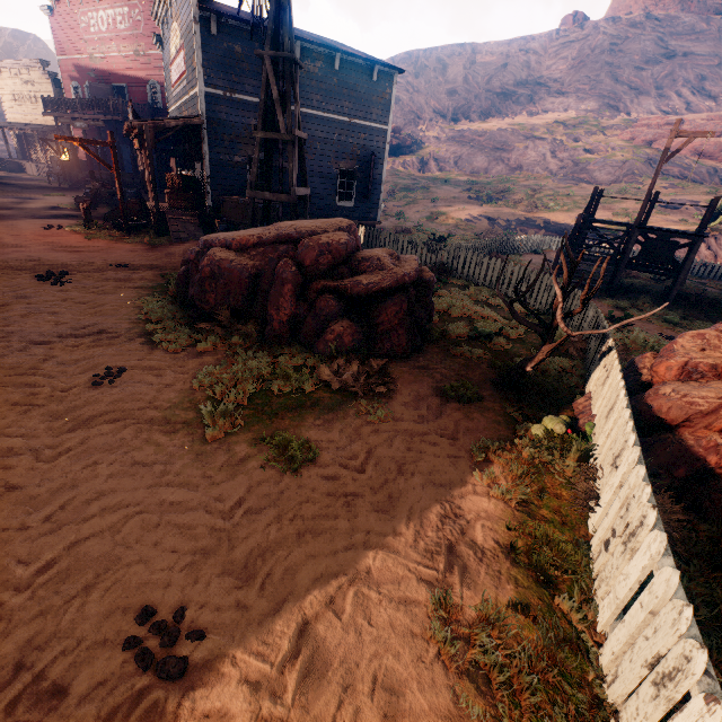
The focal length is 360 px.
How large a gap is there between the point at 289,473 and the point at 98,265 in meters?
9.58

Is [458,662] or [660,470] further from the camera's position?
[660,470]

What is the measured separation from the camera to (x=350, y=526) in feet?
10.9

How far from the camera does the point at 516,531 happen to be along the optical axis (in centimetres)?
344

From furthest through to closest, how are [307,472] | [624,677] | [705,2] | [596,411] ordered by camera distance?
[705,2] > [596,411] > [307,472] > [624,677]

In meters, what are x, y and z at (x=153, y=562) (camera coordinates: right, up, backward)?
(-1.61, -1.57, -2.81)

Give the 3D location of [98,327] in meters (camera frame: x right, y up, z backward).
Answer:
(-4.66, 0.59, -6.41)

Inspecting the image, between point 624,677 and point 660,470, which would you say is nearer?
point 624,677

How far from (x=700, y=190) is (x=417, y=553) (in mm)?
43909

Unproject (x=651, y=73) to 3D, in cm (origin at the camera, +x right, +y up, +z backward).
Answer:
(4338, 4287, -5391)

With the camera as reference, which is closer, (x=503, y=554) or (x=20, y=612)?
(x=20, y=612)

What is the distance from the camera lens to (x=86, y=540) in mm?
2930

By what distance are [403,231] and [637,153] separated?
1362 inches

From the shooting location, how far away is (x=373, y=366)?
556cm

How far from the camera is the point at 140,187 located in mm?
21375

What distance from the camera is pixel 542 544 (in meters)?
3.32

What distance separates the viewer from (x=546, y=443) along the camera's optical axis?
458 centimetres

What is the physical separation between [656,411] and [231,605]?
4.75 meters

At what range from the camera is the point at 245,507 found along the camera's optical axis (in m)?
3.37

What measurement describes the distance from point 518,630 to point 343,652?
1.21 m

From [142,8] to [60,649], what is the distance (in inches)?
1382

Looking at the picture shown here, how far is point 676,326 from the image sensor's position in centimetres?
1040

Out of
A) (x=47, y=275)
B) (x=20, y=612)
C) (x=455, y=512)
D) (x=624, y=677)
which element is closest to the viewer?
(x=624, y=677)
